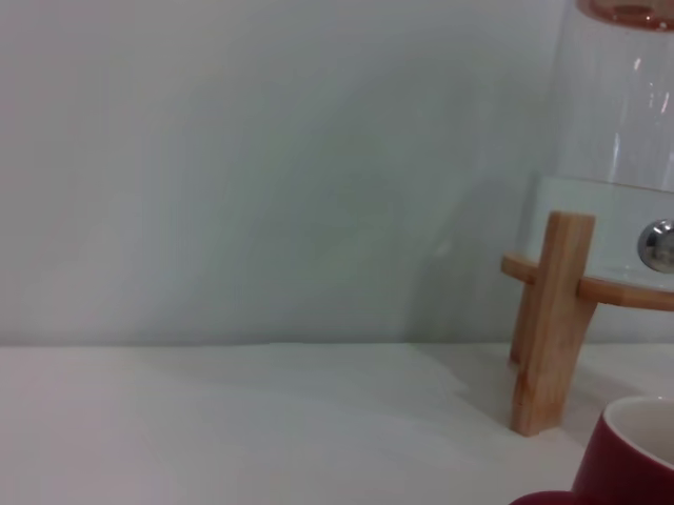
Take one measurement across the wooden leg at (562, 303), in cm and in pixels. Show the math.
Real size ≈ 14.1 cm
Edges: (534, 434), (581, 215)
Apparent size = √((581 - 534)² + (434 - 215)²) = 224 px
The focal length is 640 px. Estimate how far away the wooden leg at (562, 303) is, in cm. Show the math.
Distance = focal length × real size / apparent size = 640 × 14.1 / 224 = 40.3 cm
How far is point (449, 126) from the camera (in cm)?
54.7
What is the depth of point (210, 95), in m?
0.46
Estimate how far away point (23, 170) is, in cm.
41.8
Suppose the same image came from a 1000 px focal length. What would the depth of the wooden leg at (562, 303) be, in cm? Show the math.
Distance = focal length × real size / apparent size = 1000 × 14.1 / 224 = 62.9 cm
